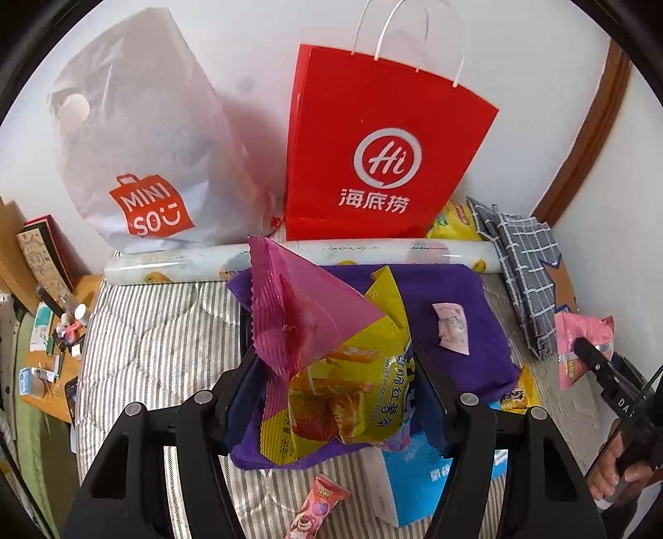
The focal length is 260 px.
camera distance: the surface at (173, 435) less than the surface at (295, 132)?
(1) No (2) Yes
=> 2
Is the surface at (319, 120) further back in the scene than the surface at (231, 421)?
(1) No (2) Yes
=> 2
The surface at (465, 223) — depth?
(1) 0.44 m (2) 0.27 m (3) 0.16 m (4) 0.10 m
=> 1
